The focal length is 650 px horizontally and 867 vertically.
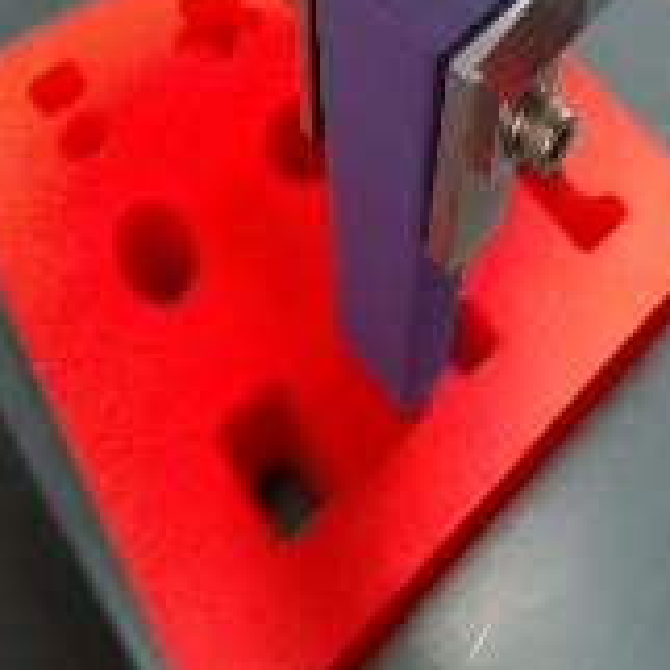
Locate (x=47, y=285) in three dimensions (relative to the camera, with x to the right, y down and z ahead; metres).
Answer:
(-0.099, -0.013, 0.227)

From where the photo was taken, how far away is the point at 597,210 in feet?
0.831

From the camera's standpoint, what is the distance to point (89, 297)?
22.6 cm

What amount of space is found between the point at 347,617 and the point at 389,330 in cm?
6.3

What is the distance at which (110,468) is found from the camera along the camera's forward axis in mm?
202

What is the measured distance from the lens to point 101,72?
267mm

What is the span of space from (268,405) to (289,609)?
5.3 centimetres

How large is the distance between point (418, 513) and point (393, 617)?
3.4 centimetres

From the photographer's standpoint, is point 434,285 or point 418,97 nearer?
point 418,97

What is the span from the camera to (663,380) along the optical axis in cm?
27.3

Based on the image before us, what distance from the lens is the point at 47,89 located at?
0.888 ft

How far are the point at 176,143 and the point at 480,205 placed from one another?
15.7 cm

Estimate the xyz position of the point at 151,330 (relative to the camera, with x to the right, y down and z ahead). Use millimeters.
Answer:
(-61, -1, 221)

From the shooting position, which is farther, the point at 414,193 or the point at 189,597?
the point at 189,597

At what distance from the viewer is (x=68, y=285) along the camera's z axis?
22.7 cm

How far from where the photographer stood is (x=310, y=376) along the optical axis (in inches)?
8.48

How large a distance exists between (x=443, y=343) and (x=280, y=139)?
119 mm

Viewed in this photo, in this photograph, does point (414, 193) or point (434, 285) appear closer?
point (414, 193)

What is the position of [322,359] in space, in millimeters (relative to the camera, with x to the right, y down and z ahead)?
(-4, 6, 218)

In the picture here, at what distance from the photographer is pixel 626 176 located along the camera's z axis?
9.87 inches

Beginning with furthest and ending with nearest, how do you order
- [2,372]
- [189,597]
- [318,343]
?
[2,372], [318,343], [189,597]

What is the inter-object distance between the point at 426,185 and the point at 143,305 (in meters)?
0.125

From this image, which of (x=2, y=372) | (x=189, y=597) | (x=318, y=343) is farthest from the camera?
(x=2, y=372)
